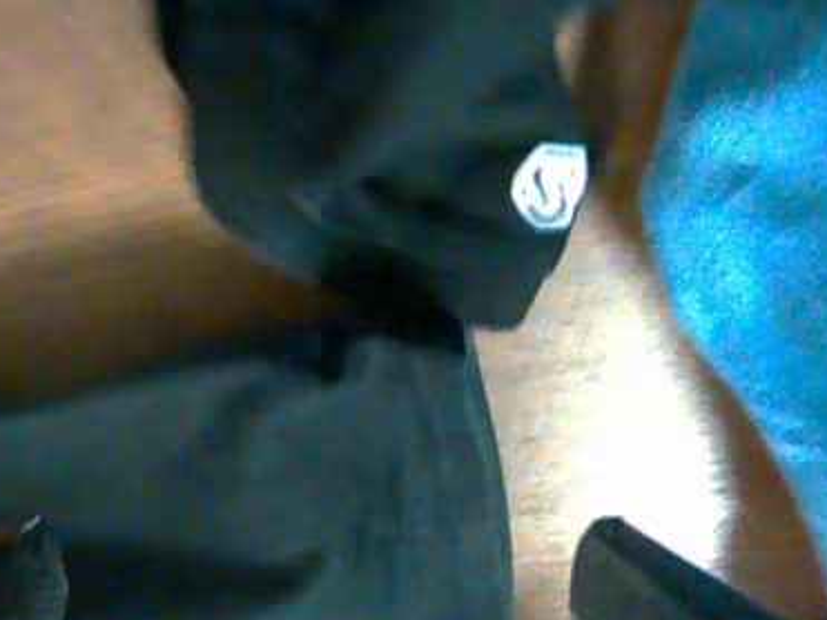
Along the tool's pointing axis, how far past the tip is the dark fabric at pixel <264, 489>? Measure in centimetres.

8.4cm

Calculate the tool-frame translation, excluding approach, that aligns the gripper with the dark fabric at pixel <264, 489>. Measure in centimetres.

left 1.4cm / down 5.9cm

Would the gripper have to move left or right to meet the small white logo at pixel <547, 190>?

right

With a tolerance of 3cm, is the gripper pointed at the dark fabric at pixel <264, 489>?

no

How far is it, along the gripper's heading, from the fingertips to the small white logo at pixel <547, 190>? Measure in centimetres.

8.2cm

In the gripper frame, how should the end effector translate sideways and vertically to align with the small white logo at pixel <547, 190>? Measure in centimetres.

right 5.1cm / up 2.5cm

